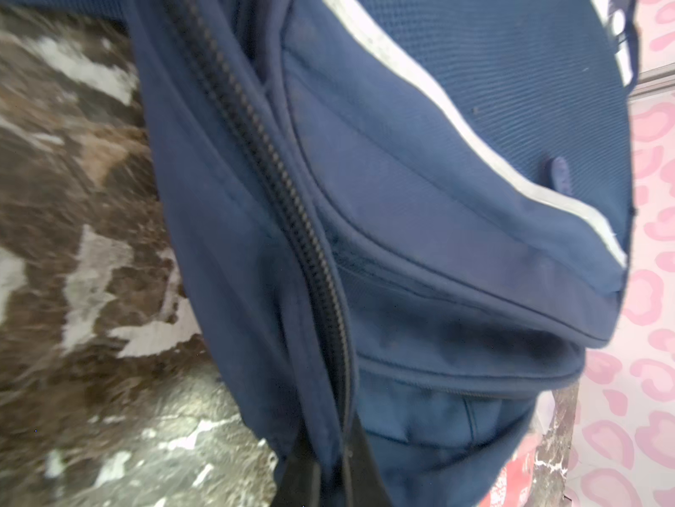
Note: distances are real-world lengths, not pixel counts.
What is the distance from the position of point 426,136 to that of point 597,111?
15.0 cm

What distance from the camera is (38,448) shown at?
8.5 cm

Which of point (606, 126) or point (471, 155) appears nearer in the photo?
point (471, 155)

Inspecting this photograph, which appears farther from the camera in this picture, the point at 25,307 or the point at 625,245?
the point at 625,245

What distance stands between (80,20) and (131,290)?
81mm

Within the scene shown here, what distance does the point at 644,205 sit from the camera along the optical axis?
541 mm

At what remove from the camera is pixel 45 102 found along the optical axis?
0.082 m

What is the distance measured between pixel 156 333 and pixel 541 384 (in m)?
0.171

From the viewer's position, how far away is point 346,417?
73 millimetres

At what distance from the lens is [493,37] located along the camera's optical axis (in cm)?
10.6

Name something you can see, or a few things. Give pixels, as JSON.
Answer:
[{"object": "main zip", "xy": [284, 188]}]

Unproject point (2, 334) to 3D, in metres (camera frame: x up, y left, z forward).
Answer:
(-0.022, 0.097, 0.079)

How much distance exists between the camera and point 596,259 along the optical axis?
163 millimetres

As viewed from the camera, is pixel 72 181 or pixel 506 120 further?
pixel 506 120

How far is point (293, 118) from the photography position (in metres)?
0.065

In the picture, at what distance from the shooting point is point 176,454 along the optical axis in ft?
0.359

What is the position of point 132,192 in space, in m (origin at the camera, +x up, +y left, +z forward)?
(0.020, 0.071, 0.096)

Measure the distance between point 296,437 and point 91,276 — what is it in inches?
3.20
